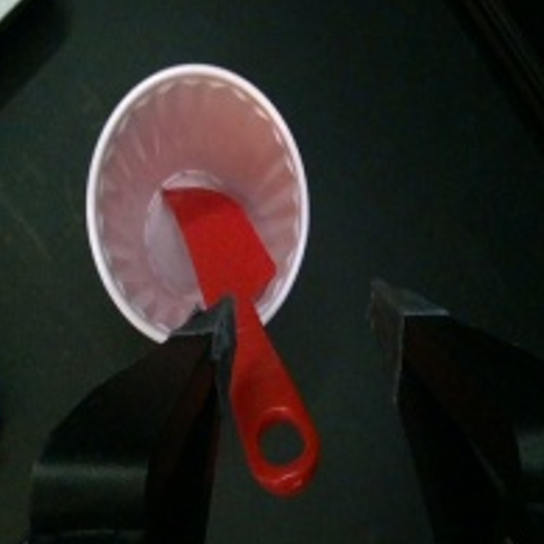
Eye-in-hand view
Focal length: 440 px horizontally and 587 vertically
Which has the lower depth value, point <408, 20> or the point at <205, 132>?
That would be the point at <205, 132>.
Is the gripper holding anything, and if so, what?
Nothing between its jaws
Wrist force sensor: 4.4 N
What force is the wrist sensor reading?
The wrist force sensor reads 4.4 N.
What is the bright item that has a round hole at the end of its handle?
It looks like a small spatula.
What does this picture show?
A red spatula rests in a white fluted cup on a dark surface, with the black jaws of a gripper in the foreground.
